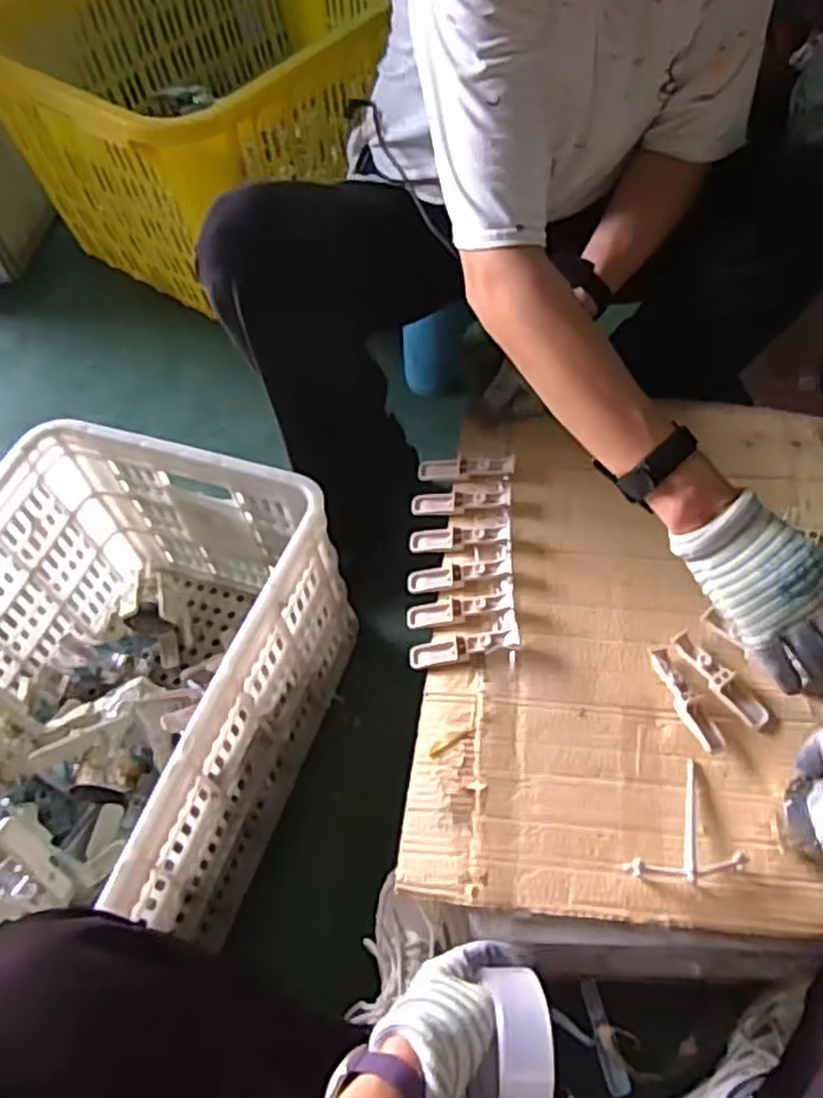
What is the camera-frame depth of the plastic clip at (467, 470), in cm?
79.4
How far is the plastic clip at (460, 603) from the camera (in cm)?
70.4
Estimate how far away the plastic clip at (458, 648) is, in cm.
68.9
